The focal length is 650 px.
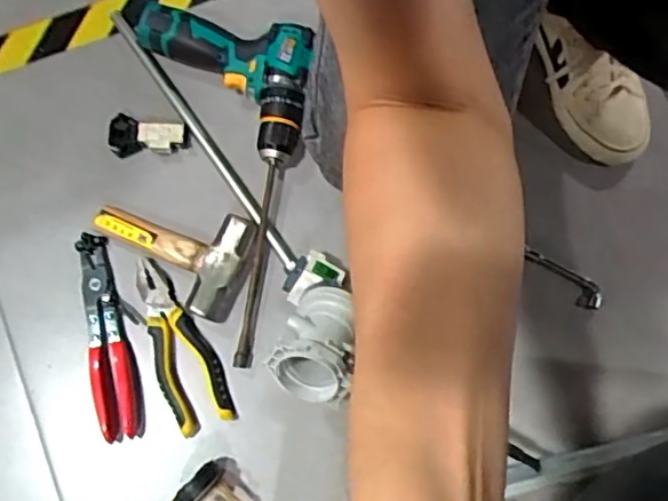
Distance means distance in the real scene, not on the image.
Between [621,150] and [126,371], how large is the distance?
59.0 cm

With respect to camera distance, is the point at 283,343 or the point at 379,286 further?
the point at 283,343

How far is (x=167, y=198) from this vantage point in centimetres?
72.5

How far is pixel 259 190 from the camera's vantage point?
72.4 centimetres

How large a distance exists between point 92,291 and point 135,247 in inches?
2.54

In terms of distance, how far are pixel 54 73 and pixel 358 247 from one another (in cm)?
59.5

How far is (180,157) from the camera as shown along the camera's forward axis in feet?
2.471

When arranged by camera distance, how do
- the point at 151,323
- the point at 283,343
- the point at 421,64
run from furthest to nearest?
the point at 151,323 > the point at 283,343 > the point at 421,64

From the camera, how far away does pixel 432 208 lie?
0.282 m

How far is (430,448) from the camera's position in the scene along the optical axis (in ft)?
0.684

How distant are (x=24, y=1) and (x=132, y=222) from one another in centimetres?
29.1

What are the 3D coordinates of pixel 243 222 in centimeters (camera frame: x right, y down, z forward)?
(-9.7, -3.0, 70.0)

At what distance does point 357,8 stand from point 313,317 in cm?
38.7

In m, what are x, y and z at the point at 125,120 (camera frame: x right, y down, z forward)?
(-0.239, -0.149, 0.750)

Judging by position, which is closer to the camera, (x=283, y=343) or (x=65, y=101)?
(x=283, y=343)

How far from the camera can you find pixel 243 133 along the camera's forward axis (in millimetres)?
750

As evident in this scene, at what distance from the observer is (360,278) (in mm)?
273

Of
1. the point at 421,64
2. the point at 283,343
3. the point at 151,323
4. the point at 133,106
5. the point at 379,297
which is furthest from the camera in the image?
the point at 133,106

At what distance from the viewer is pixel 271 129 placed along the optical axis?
71.3cm

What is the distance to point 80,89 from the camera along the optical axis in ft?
2.416

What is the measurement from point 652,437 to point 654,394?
0.161ft

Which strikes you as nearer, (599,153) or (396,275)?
(396,275)

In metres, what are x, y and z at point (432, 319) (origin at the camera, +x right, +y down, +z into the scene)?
(0.038, 0.026, 0.250)
